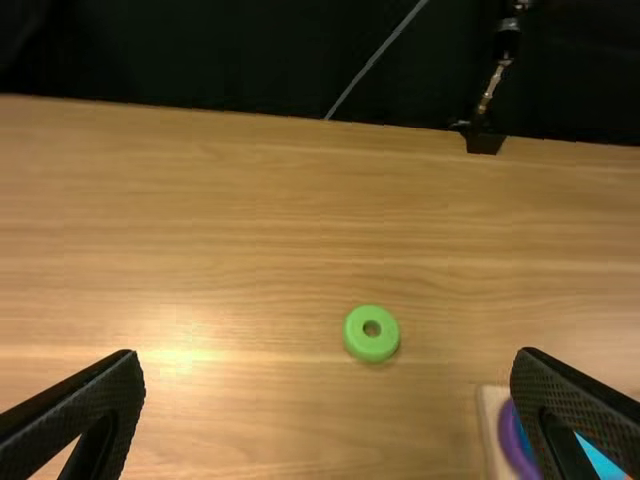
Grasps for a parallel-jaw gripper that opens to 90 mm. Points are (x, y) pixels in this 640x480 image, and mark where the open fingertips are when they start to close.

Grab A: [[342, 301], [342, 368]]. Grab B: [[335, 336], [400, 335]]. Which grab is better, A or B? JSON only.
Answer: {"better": "B", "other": "slips"}

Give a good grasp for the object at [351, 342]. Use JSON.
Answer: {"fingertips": [[334, 318], [405, 356]]}

